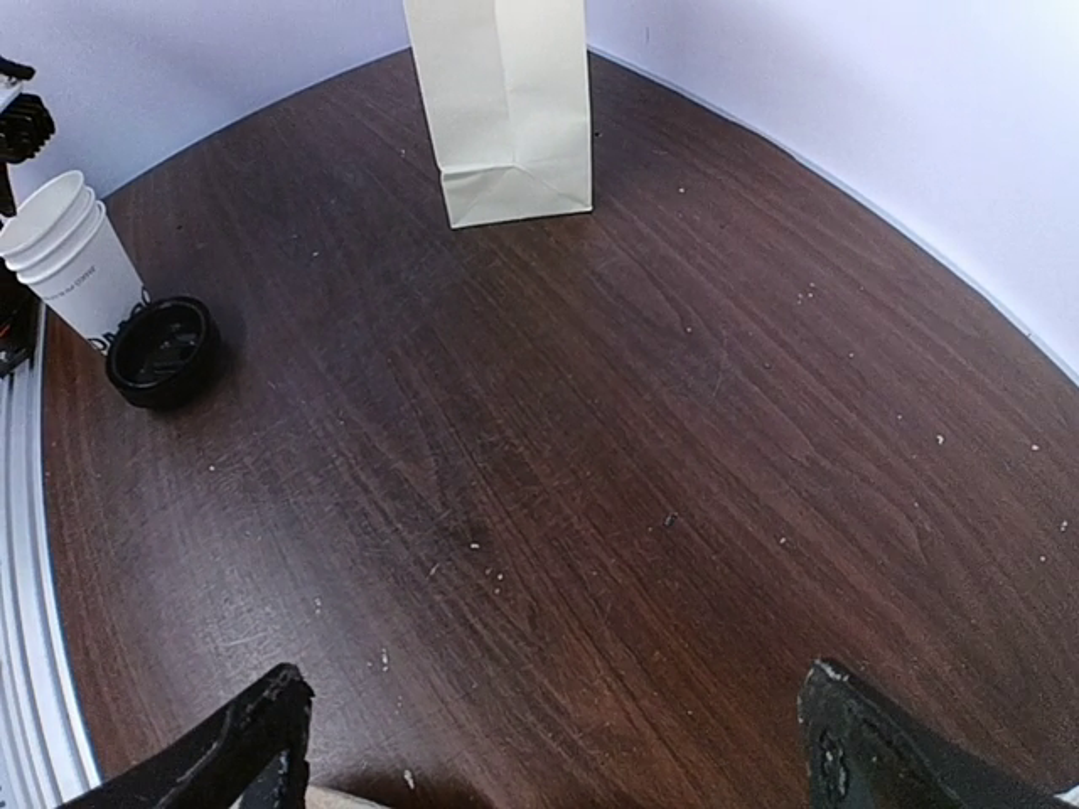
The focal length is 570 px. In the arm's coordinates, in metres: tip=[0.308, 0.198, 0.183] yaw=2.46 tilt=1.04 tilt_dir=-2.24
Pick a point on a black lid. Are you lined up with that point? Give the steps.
Black lid: pixel (162, 354)
Where the gripper would land, going straight down: (572, 739)
Offset right in the image ≈ -0.298 m
Offset up in the image ≈ 0.235 m
Image right, in the arm's axes = (cos(yaw), sin(yaw)) = (cos(2.46), sin(2.46)) = (-0.777, 0.630)
Image up, in the arm's axes = (-sin(yaw), cos(yaw)) = (-0.630, -0.777)
Move = offset right · image right + offset up · image up = -0.298 · (-0.777, 0.630) + 0.235 · (-0.630, -0.777) = (0.083, -0.370) m
Goal = tip + move = (0.308, 0.198) + (0.083, -0.370) = (0.391, -0.172) m
Distance to move = √(0.083² + (-0.370)²) = 0.379 m
Lined up (within 0.02 m)? 0.379 ≥ 0.02, so no
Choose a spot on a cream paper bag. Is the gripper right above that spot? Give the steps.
Cream paper bag: pixel (499, 63)
Where the gripper would land, going straight down: (572, 739)
Offset right in the image ≈ -0.030 m
Offset up in the image ≈ 0.356 m
Image right, in the arm's axes = (cos(yaw), sin(yaw)) = (cos(2.46), sin(2.46)) = (-0.777, 0.630)
Image up, in the arm's axes = (-sin(yaw), cos(yaw)) = (-0.630, -0.777)
Move = offset right · image right + offset up · image up = -0.030 · (-0.777, 0.630) + 0.356 · (-0.630, -0.777) = (-0.201, -0.296) m
Goal = tip + move = (0.308, 0.198) + (-0.201, -0.296) = (0.107, -0.098) m
Distance to move = √((-0.201)² + (-0.296)²) = 0.358 m
Lined up (within 0.02 m)? 0.358 ≥ 0.02, so no
